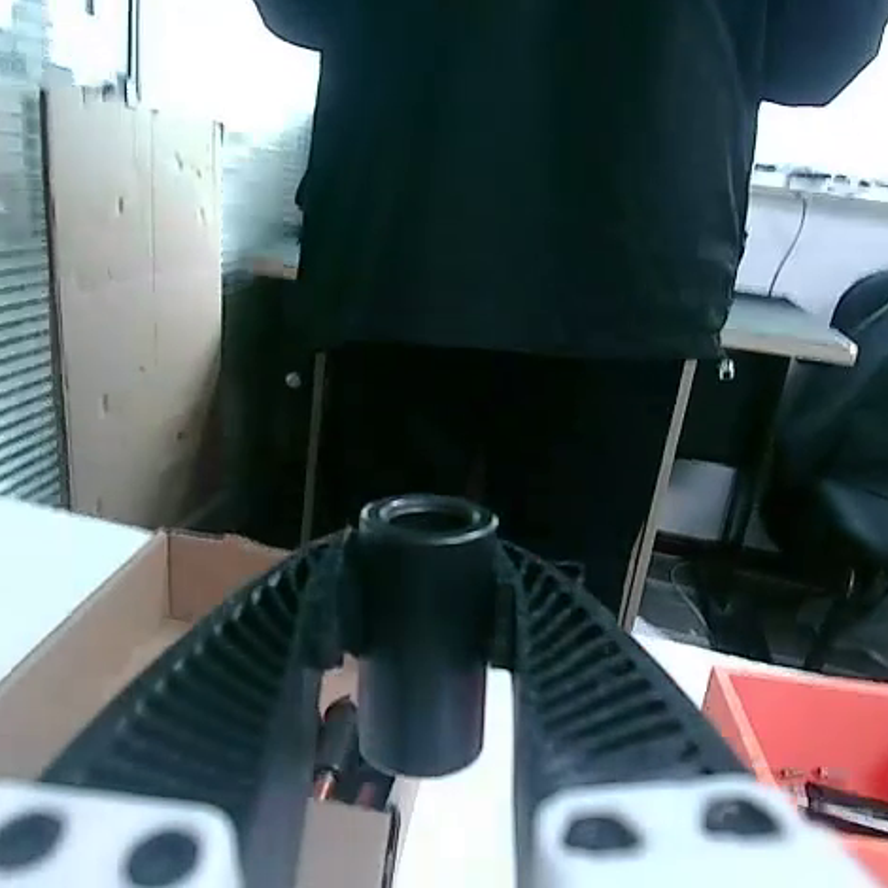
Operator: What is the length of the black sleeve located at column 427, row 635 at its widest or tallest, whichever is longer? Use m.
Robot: About 0.043 m
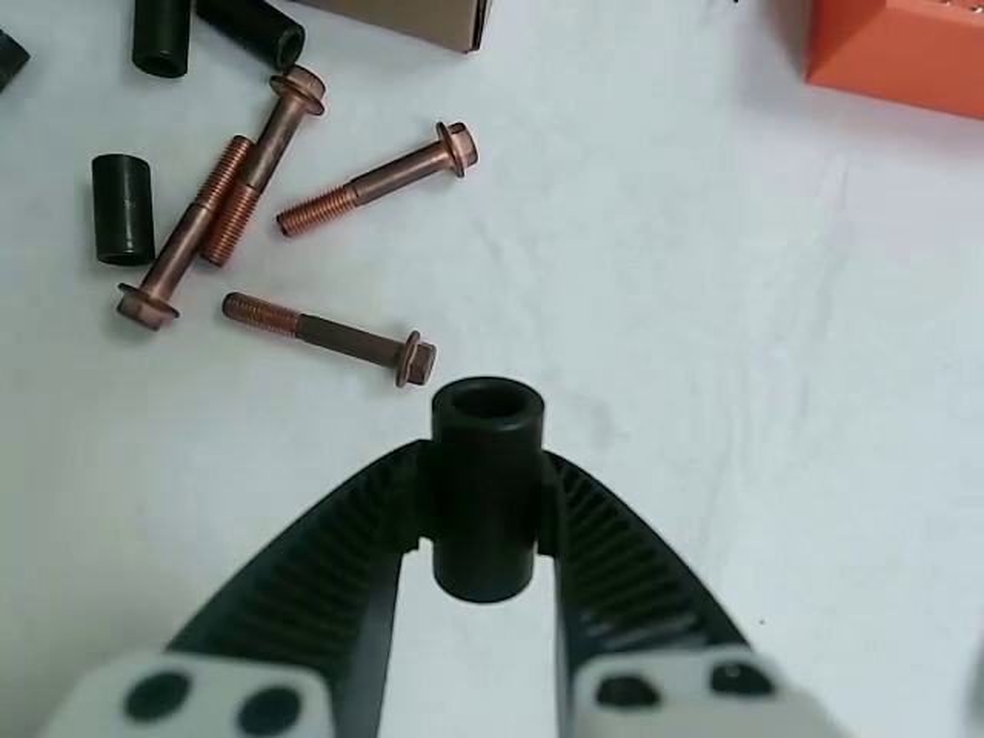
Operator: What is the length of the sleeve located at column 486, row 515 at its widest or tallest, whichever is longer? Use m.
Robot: About 0.045 m
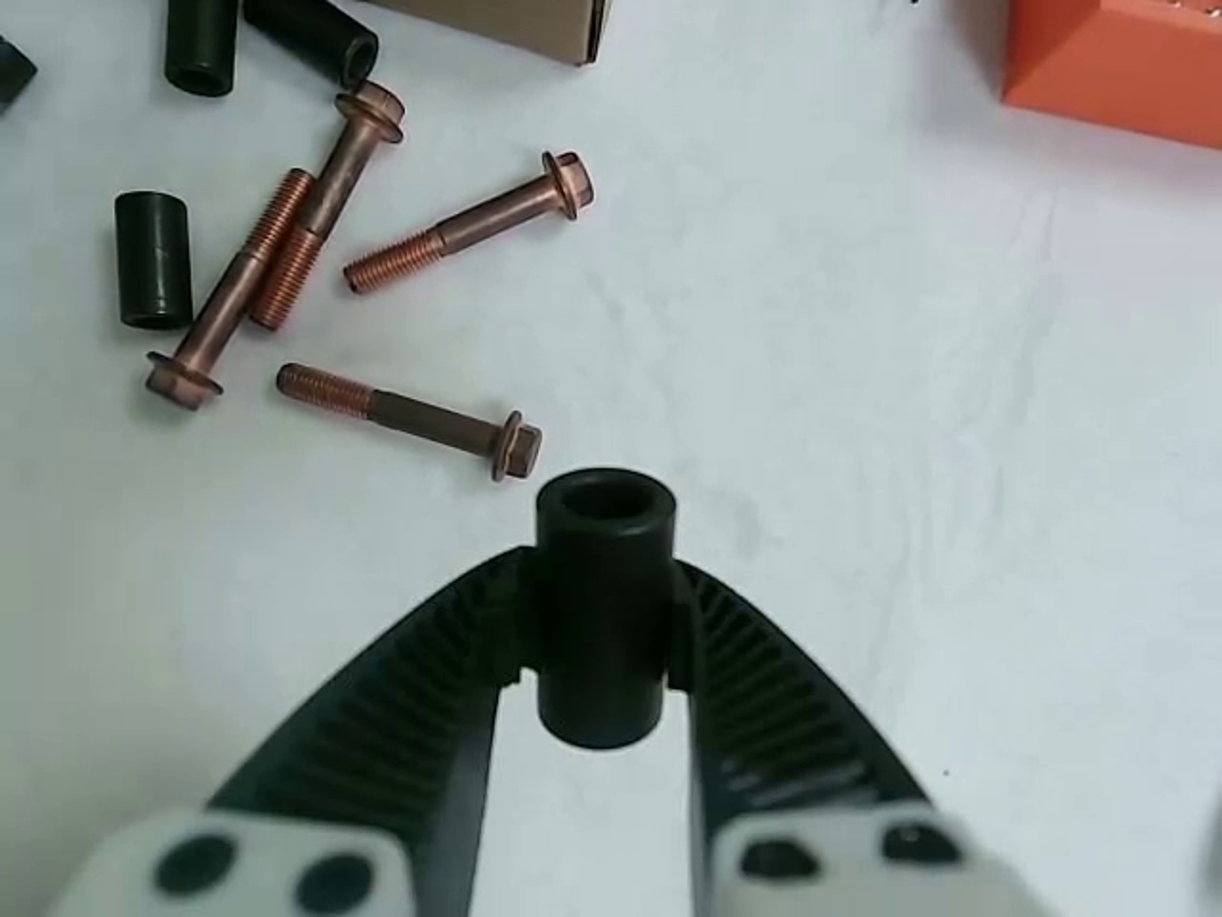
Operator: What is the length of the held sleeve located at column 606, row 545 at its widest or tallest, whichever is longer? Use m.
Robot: About 0.045 m
